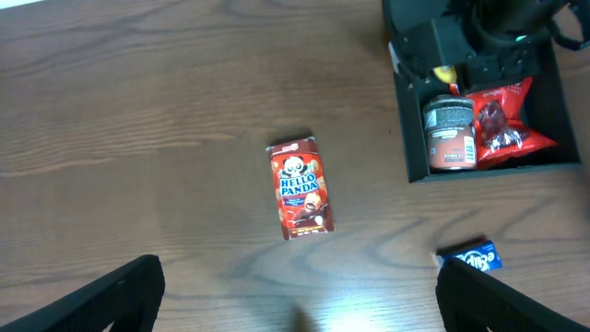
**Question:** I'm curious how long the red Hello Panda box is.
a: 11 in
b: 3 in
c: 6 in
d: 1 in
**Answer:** c

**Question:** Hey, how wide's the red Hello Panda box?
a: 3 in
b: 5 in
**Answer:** a

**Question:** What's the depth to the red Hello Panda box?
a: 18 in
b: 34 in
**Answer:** a

